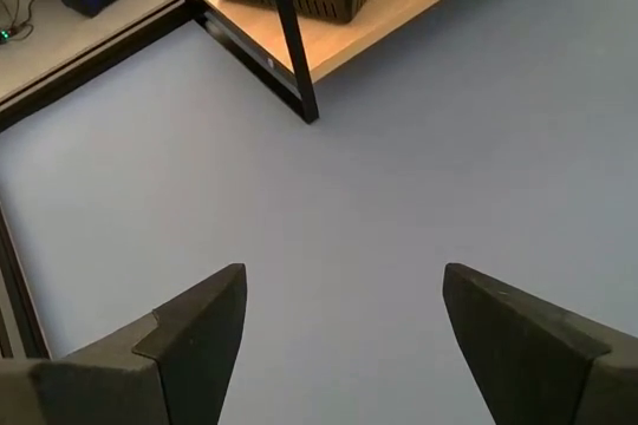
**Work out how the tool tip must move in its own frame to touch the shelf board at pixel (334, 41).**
0.010 m to the right; 0.080 m up; 0.200 m forward

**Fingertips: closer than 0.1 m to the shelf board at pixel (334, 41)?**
no

